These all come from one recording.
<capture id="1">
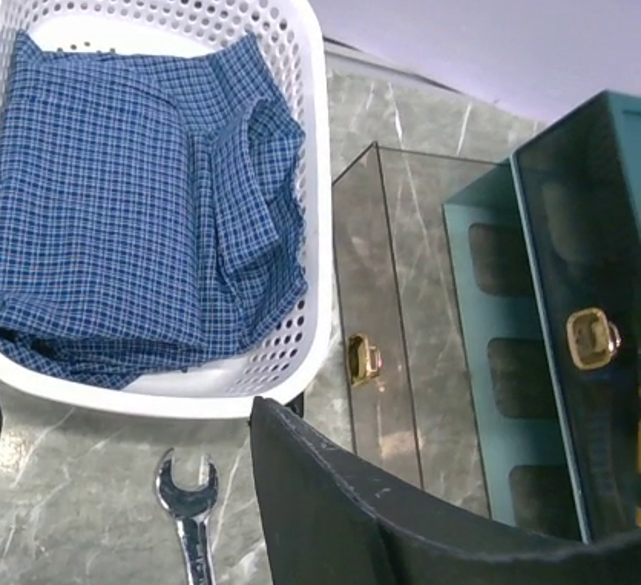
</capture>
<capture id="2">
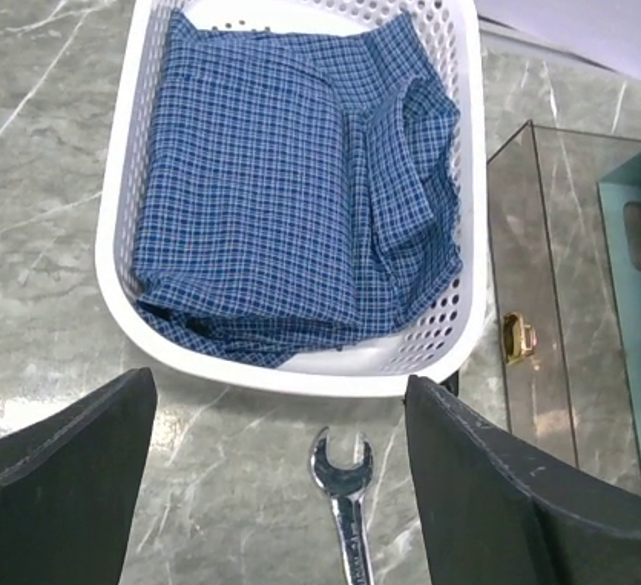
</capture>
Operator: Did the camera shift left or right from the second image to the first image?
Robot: right
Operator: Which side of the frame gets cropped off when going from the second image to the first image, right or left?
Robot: left
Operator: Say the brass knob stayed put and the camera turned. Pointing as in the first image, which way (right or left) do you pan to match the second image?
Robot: left
